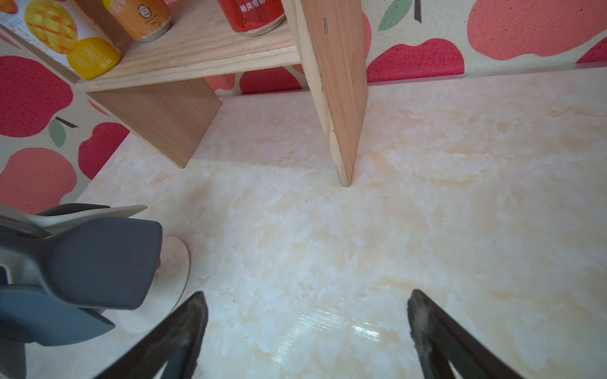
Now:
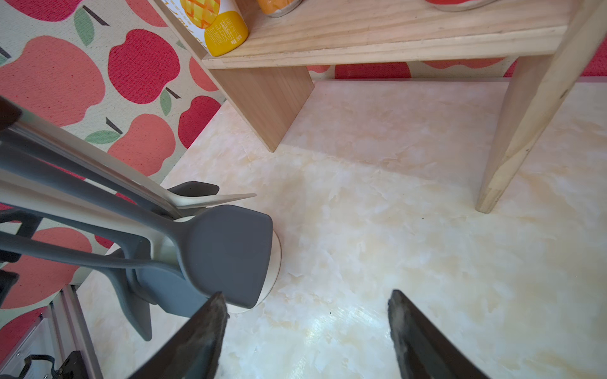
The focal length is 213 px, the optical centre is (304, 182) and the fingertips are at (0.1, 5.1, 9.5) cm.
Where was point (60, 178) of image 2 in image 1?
out of view
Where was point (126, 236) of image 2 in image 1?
out of view
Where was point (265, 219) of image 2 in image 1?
[153, 225]
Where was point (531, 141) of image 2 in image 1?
[331, 124]
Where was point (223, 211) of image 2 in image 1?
[98, 223]
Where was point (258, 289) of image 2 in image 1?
[143, 289]
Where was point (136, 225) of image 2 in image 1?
out of view
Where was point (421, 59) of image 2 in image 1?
[239, 71]
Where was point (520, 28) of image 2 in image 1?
[277, 47]
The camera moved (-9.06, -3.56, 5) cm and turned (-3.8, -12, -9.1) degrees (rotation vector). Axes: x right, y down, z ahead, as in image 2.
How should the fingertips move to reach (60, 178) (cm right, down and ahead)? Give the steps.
Match in image 1: out of view, so can't triangulate
Depth by eye ~ 14.7 cm
Right of the camera ~ -17.0 cm
Down from the camera ~ -0.3 cm
From the fingertips = (right, down, depth) - fingertips = (-17.0, -0.3, 14.7) - (0.1, 5.1, 9.5) = (-17.1, -5.4, 5.2) cm
If I closed now, would that point be between the fingertips? no
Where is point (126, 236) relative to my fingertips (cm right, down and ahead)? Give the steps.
Match in image 1: out of view, so can't triangulate
Depth by eye ~ 20.6 cm
Right of the camera ~ -17.3 cm
Down from the camera ~ 4.9 cm
From the fingertips = (right, down, depth) - fingertips = (-17.3, 4.9, 20.6) - (0.1, 5.1, 9.5) = (-17.4, -0.2, 11.1) cm
If I closed now, would that point be between the fingertips? no
